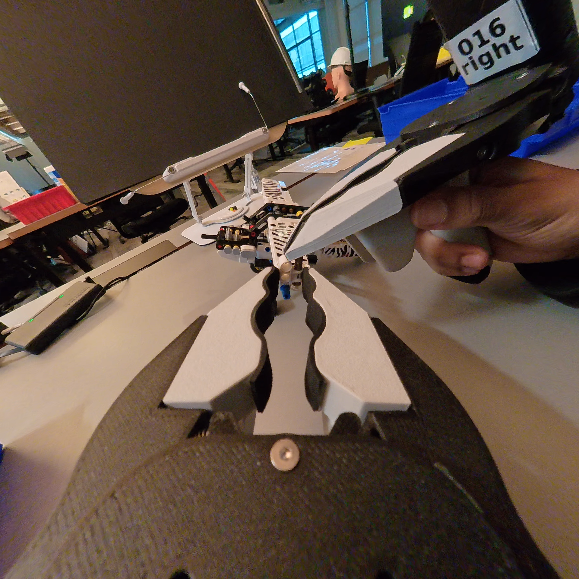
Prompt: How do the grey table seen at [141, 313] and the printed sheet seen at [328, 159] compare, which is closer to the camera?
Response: The grey table.

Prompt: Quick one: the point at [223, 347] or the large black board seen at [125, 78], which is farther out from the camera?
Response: The large black board seen at [125, 78].

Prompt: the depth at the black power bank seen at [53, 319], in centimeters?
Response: 36.3cm.

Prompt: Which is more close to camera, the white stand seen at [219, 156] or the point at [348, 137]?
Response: The white stand seen at [219, 156].

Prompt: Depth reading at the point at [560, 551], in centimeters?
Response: 10.1cm.

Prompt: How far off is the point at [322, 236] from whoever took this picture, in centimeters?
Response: 12.8cm.

